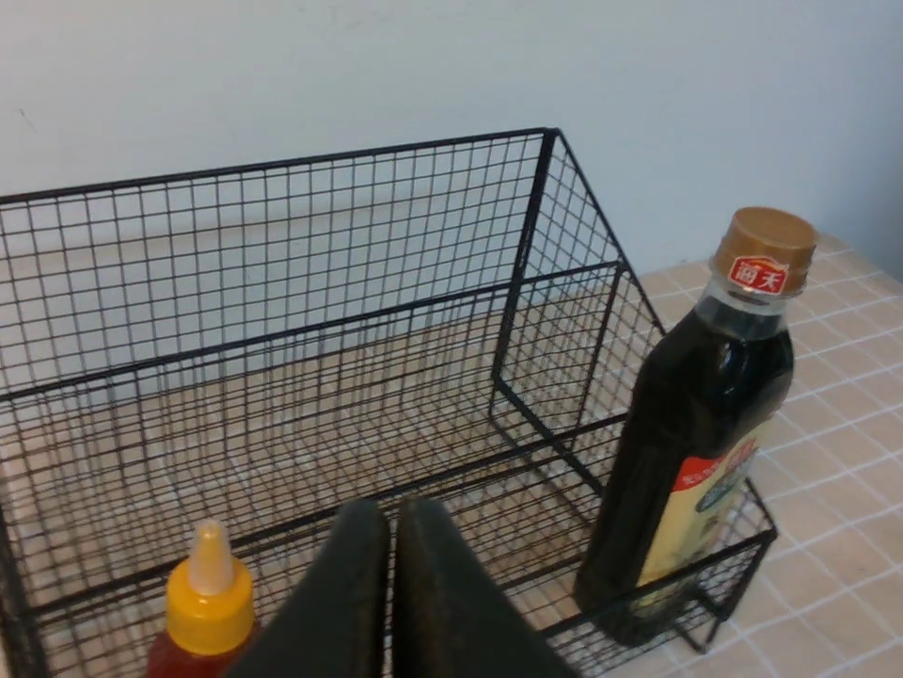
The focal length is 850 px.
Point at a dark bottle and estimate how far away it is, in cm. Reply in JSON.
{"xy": [714, 378], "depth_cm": 38.5}
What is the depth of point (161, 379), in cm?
64.8
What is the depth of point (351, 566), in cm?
9.4
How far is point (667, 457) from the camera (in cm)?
41.5
